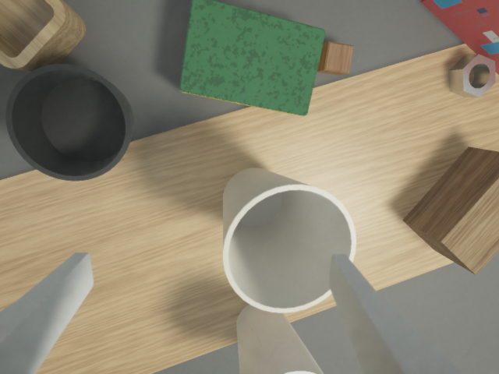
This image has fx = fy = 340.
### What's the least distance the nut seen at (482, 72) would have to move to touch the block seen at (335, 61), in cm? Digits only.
10.4

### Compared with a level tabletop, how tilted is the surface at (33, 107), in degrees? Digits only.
85

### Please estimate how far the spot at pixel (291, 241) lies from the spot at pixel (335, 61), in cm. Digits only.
14.6

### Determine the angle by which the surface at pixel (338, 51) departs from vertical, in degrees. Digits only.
90

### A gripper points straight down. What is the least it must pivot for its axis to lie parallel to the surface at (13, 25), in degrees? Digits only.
90

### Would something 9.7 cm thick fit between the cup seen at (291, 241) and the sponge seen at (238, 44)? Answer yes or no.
no

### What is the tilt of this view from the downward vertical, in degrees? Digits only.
18

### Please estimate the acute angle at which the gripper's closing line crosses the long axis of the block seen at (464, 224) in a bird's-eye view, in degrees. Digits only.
50

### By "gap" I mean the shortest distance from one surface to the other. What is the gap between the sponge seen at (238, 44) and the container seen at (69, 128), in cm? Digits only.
3.7

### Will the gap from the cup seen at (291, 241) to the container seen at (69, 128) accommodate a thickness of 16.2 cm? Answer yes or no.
no

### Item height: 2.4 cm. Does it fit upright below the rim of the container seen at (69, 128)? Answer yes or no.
yes

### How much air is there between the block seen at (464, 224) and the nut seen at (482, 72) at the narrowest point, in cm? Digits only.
4.8

